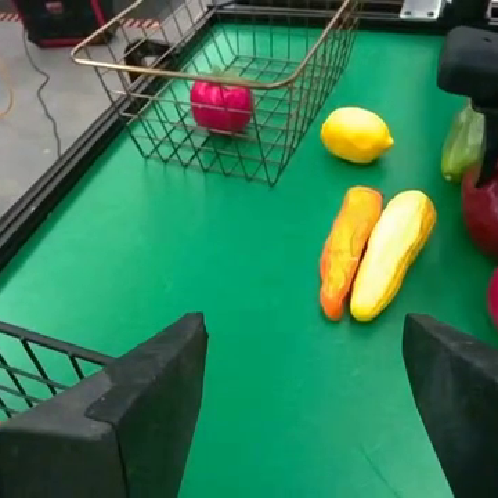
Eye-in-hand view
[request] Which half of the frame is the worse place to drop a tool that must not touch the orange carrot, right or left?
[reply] right
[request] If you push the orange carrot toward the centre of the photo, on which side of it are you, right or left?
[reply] right
